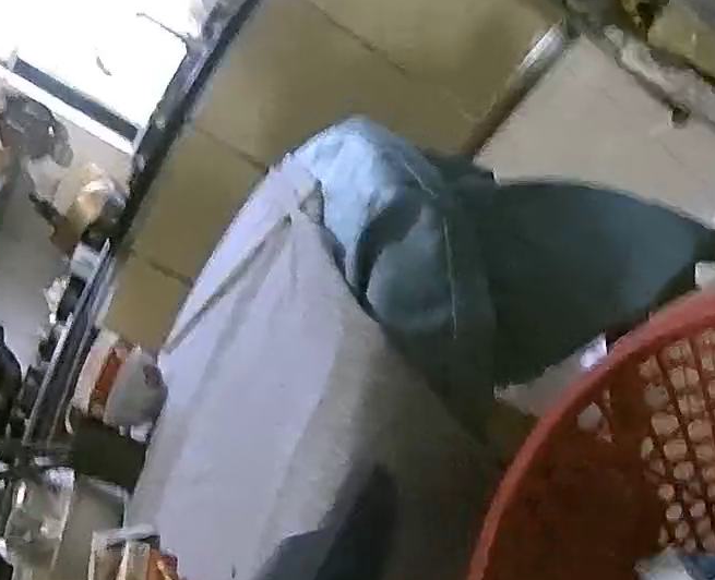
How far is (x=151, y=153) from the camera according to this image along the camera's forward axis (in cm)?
182.2

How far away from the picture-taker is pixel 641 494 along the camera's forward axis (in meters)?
0.29

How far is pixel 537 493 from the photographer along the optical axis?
289mm

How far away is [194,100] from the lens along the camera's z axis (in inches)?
67.72

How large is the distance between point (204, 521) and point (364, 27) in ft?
4.57

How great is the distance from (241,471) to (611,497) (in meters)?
0.27

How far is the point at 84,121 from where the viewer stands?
2.32m

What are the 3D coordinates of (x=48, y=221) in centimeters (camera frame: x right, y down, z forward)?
(-120.1, -24.9, 236.9)

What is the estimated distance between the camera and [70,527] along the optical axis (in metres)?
0.80

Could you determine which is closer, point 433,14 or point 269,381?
point 269,381

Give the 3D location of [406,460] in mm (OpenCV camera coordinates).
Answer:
(22, 85, 328)

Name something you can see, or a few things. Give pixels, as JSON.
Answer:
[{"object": "grey-clothed table", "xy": [284, 400]}]

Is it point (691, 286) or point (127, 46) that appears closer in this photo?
point (691, 286)

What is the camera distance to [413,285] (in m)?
0.39

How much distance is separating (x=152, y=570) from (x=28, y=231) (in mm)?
2242

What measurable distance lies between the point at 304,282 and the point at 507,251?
14.8cm

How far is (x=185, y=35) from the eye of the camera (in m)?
2.02

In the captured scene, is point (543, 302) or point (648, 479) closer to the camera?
point (648, 479)
